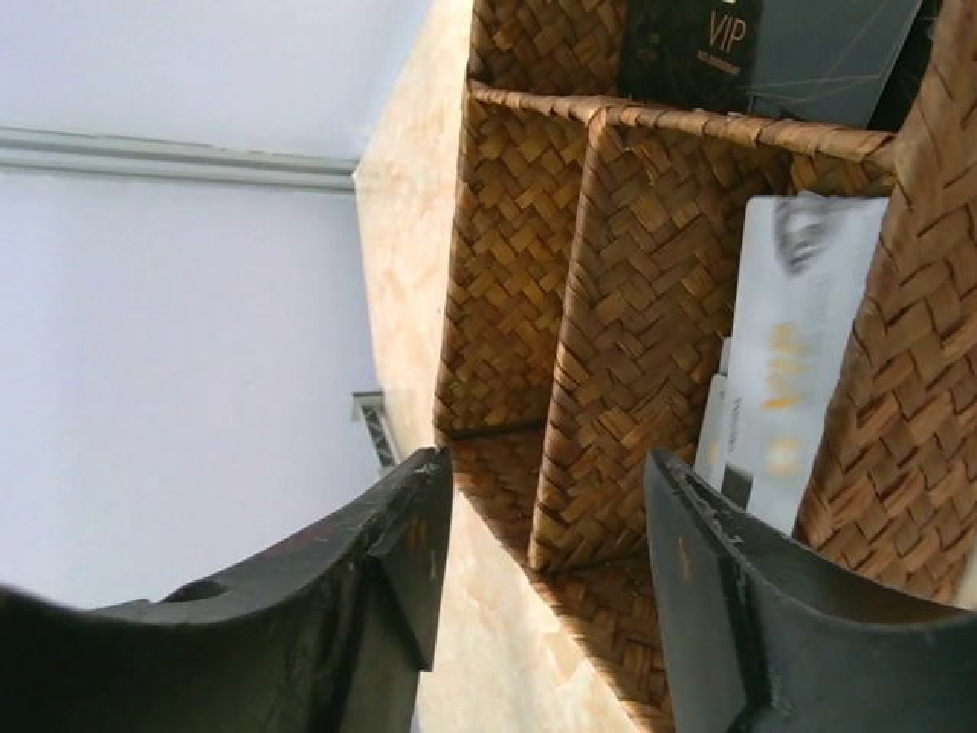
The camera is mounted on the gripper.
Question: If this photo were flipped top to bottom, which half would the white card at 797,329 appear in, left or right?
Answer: right

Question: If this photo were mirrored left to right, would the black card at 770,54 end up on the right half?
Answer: no

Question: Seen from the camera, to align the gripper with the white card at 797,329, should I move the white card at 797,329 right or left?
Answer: left

